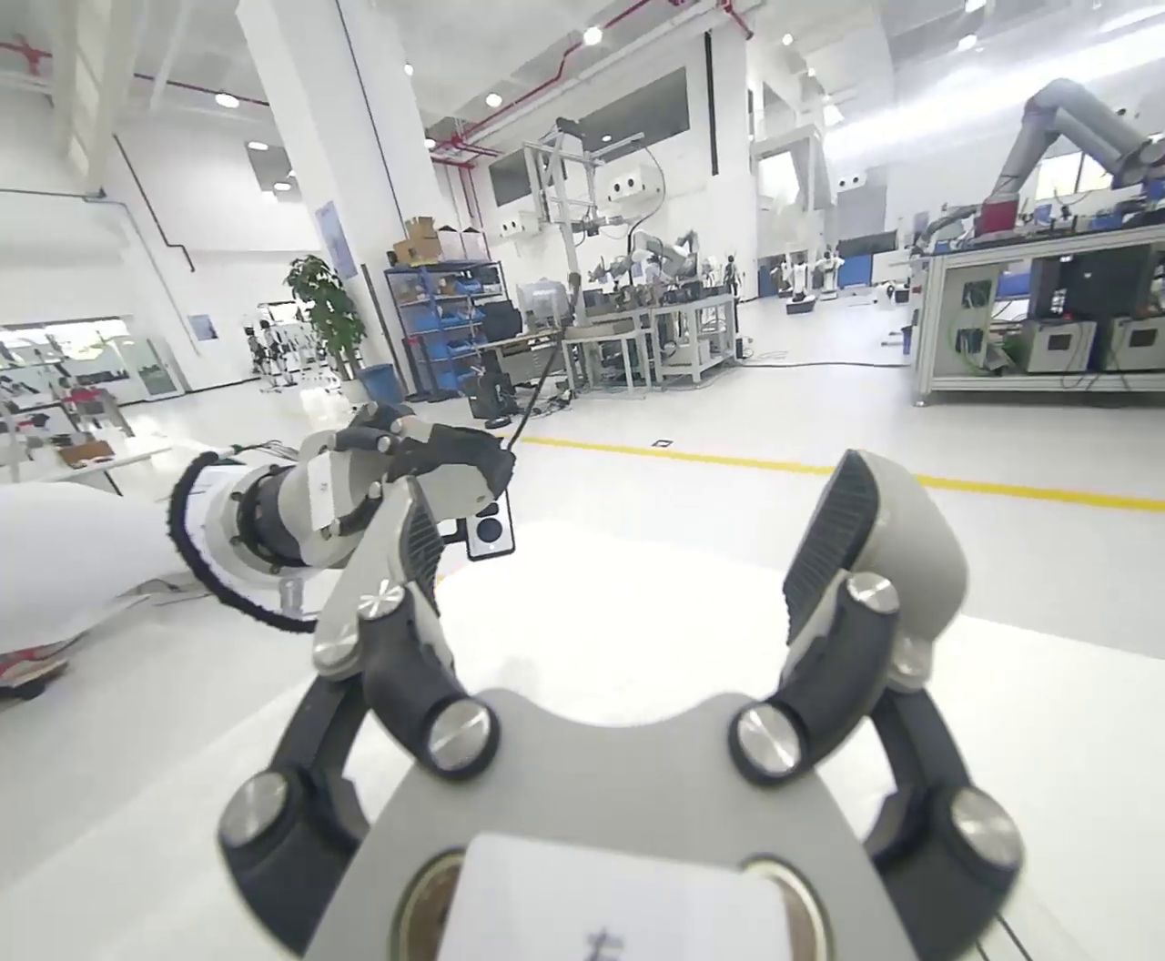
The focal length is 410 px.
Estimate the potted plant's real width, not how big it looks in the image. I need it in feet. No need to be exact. ~2 ft
